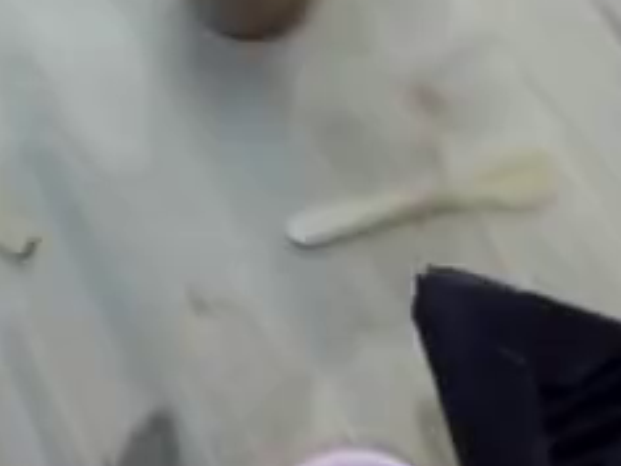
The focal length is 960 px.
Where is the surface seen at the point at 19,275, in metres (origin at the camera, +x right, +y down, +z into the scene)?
(-0.125, 0.018, 0.402)

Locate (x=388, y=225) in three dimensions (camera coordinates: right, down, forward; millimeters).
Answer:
(31, -3, 405)

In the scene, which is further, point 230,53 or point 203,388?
point 230,53

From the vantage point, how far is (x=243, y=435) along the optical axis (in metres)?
0.388

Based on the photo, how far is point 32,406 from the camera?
1.281 ft

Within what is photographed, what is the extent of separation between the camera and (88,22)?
0.426 meters

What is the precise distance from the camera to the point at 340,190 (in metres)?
0.408

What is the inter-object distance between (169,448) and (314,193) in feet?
0.398

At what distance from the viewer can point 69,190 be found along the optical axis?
410mm

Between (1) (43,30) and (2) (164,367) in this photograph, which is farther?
(1) (43,30)

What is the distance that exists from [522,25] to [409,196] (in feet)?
0.296

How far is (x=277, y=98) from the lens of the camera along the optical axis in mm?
417

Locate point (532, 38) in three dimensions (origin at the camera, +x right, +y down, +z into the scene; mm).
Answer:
(92, -82, 421)

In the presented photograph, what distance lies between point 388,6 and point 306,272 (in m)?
0.122

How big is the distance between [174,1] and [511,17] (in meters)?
0.146

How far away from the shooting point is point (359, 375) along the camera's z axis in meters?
0.393

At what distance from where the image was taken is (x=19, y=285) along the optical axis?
401mm

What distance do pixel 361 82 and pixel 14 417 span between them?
204mm

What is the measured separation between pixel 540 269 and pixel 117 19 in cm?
21.1

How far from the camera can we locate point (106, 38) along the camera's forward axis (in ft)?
1.392
